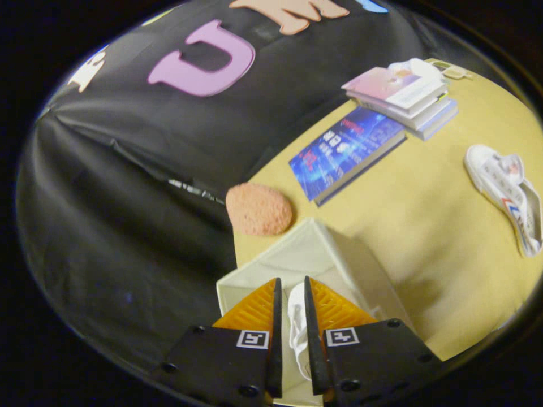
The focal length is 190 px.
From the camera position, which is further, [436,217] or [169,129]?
[169,129]

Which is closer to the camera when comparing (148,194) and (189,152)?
(148,194)

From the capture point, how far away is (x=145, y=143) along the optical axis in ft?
1.716

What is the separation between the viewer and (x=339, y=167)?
0.347 m

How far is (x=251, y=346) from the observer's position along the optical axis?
0.184ft

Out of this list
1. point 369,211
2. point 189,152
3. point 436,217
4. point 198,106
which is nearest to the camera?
point 436,217

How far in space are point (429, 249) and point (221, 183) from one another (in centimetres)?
71.0

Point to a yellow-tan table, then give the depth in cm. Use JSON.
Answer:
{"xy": [434, 225], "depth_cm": 20.2}

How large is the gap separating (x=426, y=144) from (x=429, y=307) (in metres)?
0.345

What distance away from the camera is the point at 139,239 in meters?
0.439

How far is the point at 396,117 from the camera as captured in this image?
28.0 centimetres

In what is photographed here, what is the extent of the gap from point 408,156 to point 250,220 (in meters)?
0.366

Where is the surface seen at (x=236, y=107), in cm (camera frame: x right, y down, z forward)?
(-12.6, -36.5, 53.4)

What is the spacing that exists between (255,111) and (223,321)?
0.643 m

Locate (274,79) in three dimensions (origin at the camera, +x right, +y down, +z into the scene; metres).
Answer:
(-0.007, -0.458, 0.468)

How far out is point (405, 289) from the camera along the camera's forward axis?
0.626 ft

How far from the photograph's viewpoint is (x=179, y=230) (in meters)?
0.563

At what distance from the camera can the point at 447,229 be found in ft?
0.601
